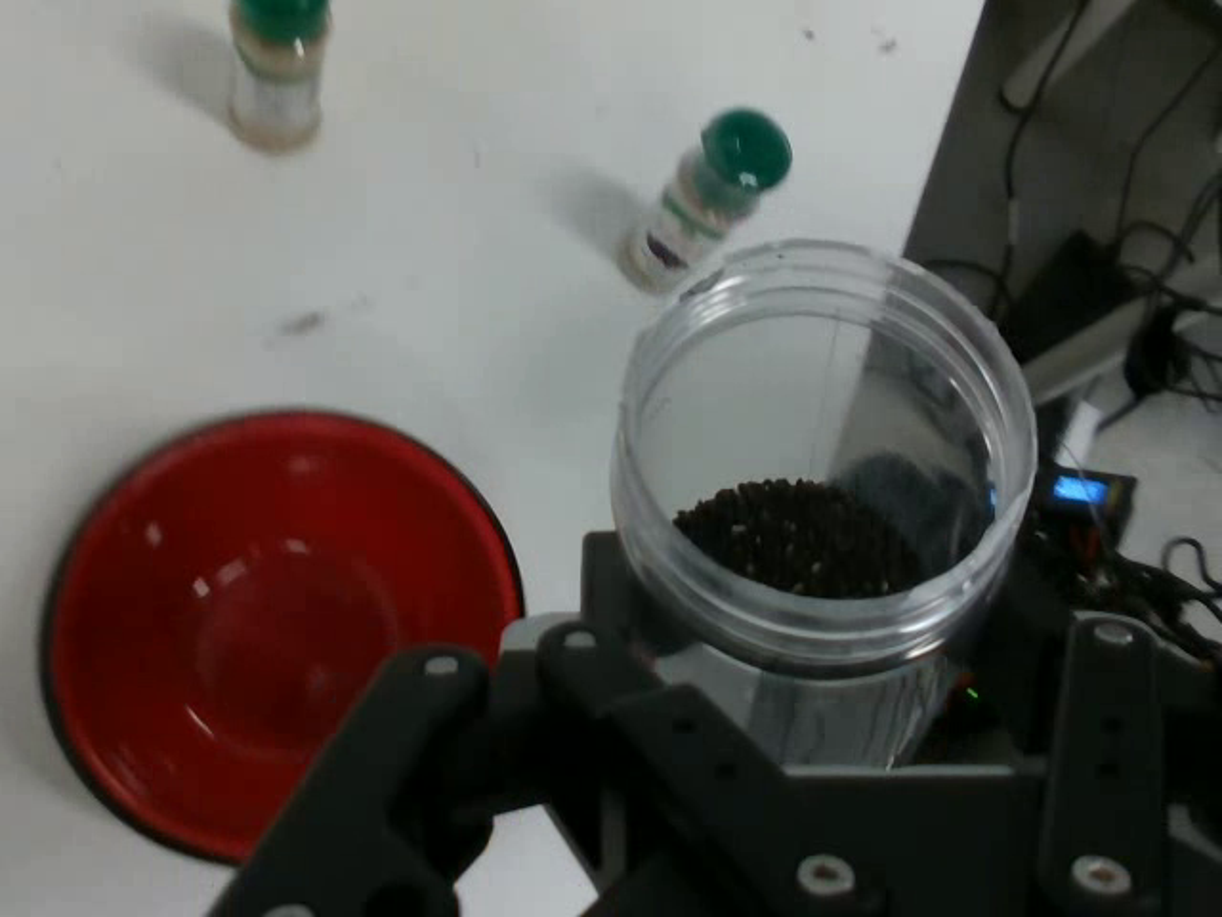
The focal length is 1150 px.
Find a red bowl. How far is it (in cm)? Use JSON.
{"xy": [249, 631], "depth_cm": 43.2}
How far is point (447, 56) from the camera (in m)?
0.543
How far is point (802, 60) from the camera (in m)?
0.606
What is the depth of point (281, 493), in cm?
42.5
